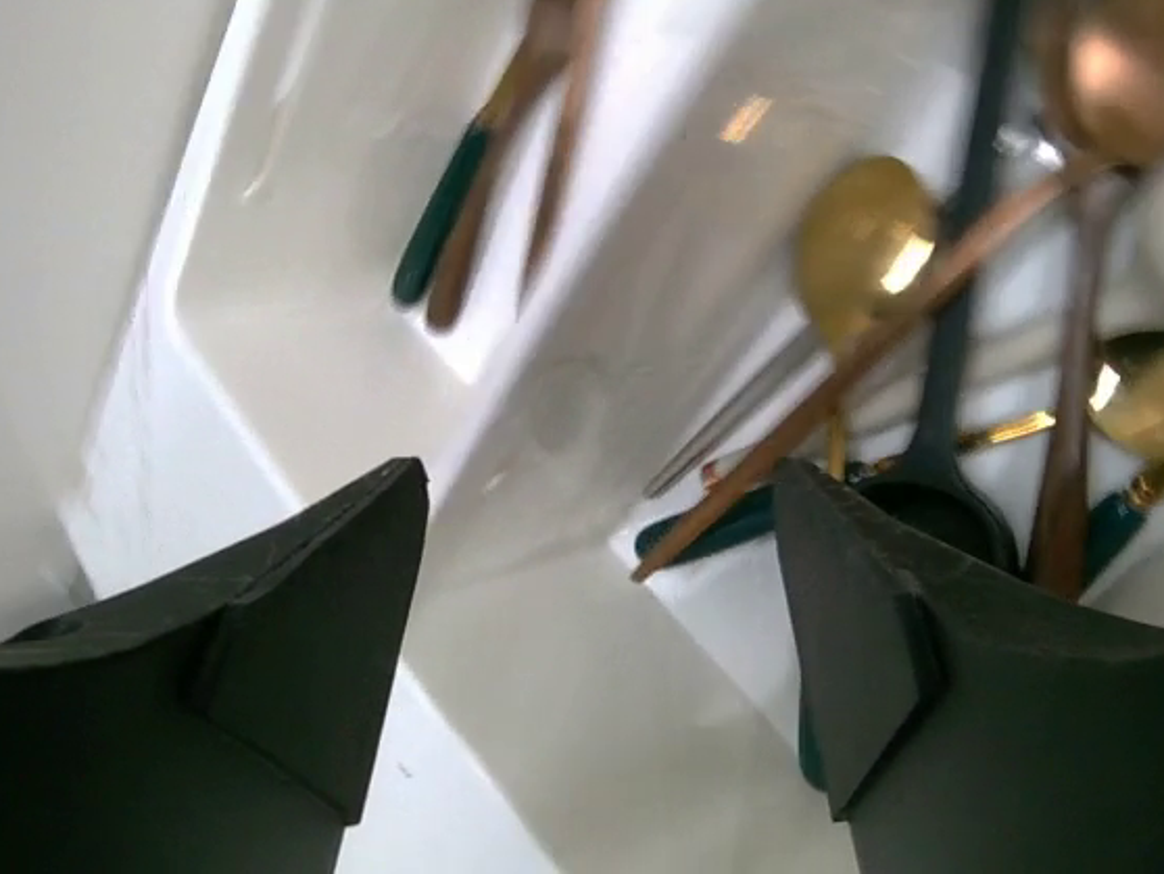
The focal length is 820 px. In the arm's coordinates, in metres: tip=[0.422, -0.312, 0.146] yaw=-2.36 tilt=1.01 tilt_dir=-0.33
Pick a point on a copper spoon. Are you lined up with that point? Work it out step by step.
Copper spoon: at (1146, 71)
Where the gripper would land if lowered vertically: (816, 432)
Offset right in the image ≈ 0.082 m
Offset up in the image ≈ 0.085 m
Image right, in the arm's axes = (cos(yaw), sin(yaw)) = (cos(-2.36), sin(-2.36)) = (-0.710, -0.704)
Image up, in the arm's axes = (-sin(yaw), cos(yaw)) = (0.704, -0.710)
Move = offset right * image right + offset up * image up = 0.082 * (-0.710, -0.704) + 0.085 * (0.704, -0.710) = (0.002, -0.118) m
Target = tip + move = (0.422, -0.312) + (0.002, -0.118) = (0.424, -0.430) m
Length of the move = sqrt(0.002^2 + (-0.118)^2) = 0.118 m
Lined up (within 0.02 m)? 0.118 >= 0.02, so no
